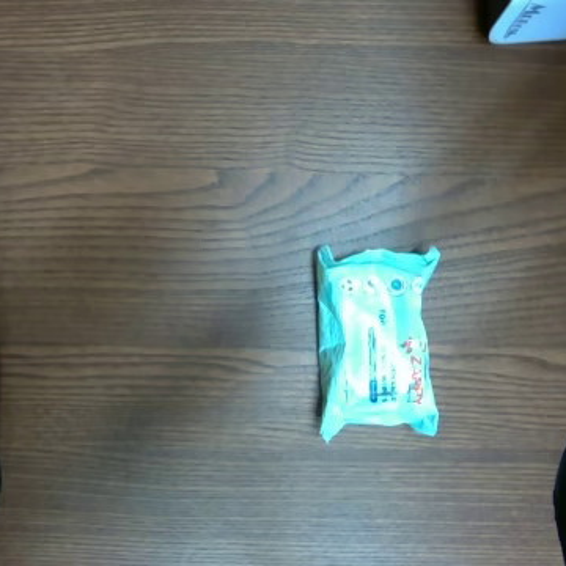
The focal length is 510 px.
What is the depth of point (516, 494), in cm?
36.2
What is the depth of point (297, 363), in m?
0.35
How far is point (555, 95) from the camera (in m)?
0.36
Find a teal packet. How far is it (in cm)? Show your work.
Pixel: (373, 335)
Edge pixels: (378, 250), (378, 423)
Apparent size = 423 − 250 = 173 px
Real size ≈ 11.4 cm
Depth = focal length × real size / apparent size = 510 × 11.4 / 173 = 33.6 cm
